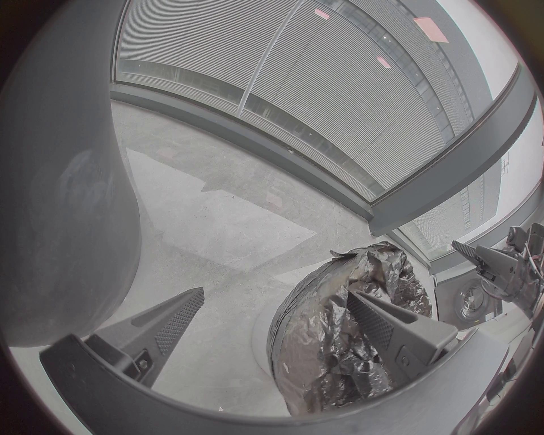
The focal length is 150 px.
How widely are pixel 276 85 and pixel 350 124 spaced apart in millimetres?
272

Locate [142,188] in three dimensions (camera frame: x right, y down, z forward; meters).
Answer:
(-0.284, -0.067, 0.253)

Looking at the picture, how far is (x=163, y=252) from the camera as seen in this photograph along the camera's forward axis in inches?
9.02

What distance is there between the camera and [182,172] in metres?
0.32

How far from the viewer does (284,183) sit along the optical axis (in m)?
0.48

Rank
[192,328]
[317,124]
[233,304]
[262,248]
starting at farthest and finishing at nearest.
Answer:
1. [317,124]
2. [262,248]
3. [233,304]
4. [192,328]

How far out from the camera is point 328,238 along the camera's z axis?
18.39 inches

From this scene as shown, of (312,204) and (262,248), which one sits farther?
(312,204)

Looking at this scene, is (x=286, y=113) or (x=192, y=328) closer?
(x=192, y=328)

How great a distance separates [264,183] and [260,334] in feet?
1.27

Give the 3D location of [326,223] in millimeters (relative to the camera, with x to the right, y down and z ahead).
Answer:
(190, 18, 496)

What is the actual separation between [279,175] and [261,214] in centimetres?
18.6

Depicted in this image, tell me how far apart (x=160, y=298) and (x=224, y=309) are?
0.12 metres

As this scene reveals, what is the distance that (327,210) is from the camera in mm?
536

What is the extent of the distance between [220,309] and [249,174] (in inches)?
14.01

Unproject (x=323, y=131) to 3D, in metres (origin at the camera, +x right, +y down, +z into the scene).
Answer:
(0.181, -0.307, 0.453)

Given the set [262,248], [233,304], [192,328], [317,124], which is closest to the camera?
[192,328]

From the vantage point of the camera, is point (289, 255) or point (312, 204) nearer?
point (289, 255)

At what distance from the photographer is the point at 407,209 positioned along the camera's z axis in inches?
19.48

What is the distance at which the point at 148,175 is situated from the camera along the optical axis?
271 millimetres

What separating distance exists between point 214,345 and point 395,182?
86.0 cm

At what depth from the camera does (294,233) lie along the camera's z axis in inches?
15.92

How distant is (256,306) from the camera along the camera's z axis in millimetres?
267
